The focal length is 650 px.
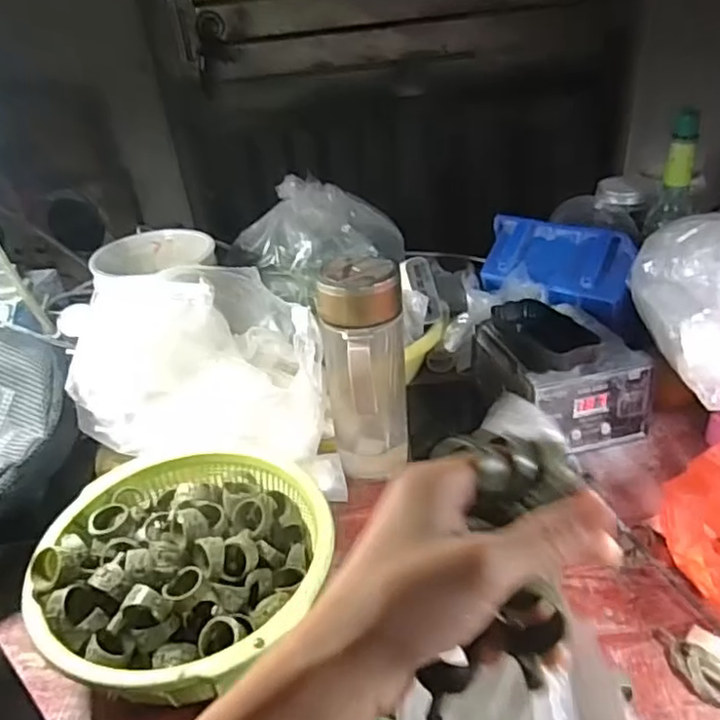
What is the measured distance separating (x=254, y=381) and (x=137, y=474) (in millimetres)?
115

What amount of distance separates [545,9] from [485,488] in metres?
1.20

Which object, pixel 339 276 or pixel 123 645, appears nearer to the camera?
pixel 123 645

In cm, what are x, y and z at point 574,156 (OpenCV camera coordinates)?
(43.4, -41.3, 132.0)

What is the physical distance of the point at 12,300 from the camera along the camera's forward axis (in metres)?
0.66

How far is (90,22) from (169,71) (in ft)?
0.48

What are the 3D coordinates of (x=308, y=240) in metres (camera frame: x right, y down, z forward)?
(-0.053, -0.122, 0.665)

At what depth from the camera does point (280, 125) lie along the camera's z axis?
4.129ft

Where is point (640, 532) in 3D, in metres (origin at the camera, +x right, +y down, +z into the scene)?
(0.217, 0.134, 0.502)

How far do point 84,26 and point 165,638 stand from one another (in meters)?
1.01

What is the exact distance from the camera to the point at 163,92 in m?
1.16

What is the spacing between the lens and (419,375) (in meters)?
0.70

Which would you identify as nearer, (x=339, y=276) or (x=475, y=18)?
(x=339, y=276)

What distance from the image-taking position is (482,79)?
1257mm

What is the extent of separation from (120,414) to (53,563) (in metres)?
0.18

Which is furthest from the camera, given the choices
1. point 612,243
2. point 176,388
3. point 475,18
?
point 475,18

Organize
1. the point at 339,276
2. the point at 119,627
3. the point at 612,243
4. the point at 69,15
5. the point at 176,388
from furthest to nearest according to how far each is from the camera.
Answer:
the point at 69,15, the point at 612,243, the point at 176,388, the point at 339,276, the point at 119,627

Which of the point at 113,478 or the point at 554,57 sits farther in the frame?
the point at 554,57

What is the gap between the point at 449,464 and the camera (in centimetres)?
24.7

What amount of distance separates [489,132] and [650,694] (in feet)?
3.68

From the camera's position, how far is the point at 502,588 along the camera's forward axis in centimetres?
21.2

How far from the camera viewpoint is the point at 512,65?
4.098ft

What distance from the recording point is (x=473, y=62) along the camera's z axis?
1.24 meters
